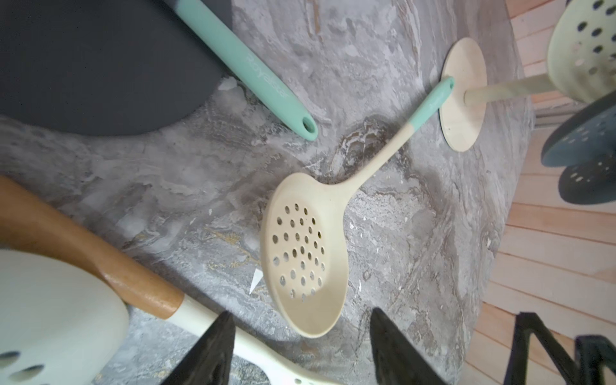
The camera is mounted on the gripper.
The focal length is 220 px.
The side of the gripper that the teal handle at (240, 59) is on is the left.
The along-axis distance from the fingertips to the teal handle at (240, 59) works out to 84 mm.
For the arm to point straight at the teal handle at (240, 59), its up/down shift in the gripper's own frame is 98 mm up.
